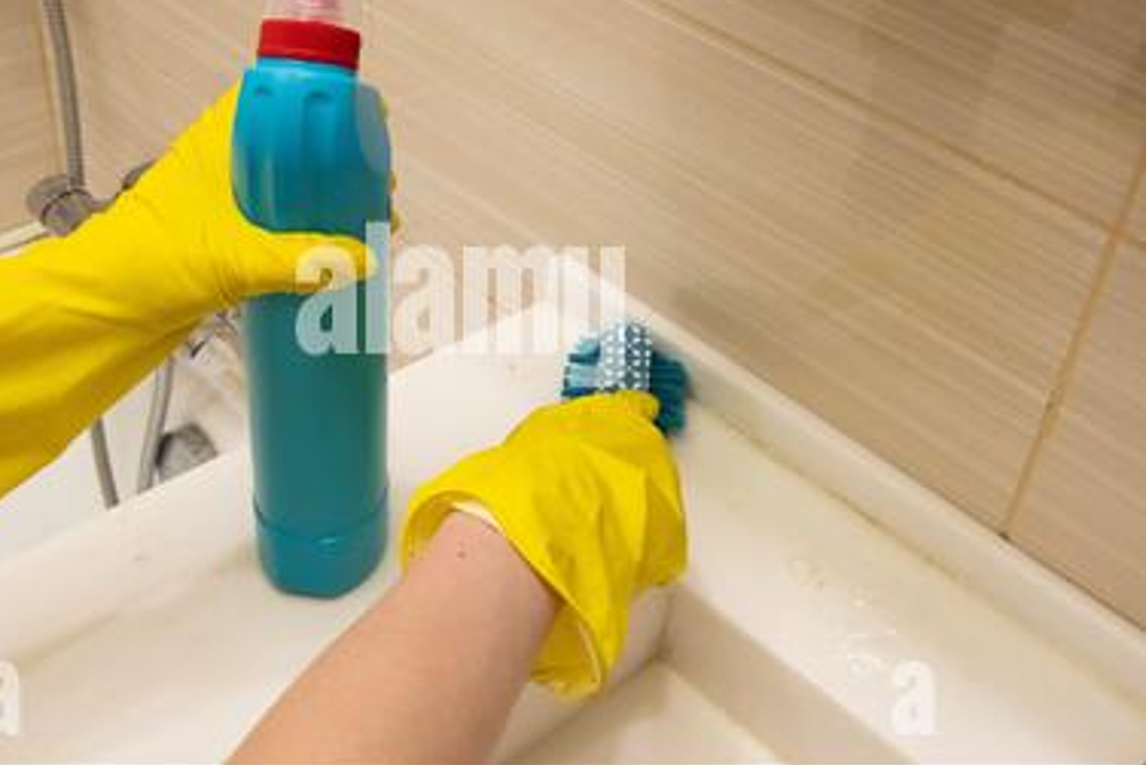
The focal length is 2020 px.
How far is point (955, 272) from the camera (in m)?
0.95
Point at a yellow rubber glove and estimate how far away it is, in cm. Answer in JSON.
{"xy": [50, 330], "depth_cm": 96.0}
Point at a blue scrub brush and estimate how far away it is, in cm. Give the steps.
Position in the image: (629, 370)
Endpoints: (571, 352), (687, 394)
Size in pixels = √((687 - 571)² + (394 - 352)²) = 123 px
Physical size ≈ 6.7 cm
Distance = focal length · physical size / size in pixels = 2020 · 6.7 / 123 = 110.0 cm
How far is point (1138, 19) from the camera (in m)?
0.85
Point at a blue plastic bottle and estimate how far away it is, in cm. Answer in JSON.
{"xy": [294, 382], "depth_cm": 96.0}
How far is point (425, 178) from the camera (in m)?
1.26
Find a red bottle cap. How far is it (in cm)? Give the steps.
Position in the image: (309, 41)
Endpoints: (260, 35), (358, 50)
Size in pixels = √((358 - 260)² + (50 - 35)²) = 99 px
Physical size ≈ 4.3 cm
Distance = focal length · physical size / size in pixels = 2020 · 4.3 / 99 = 87.7 cm
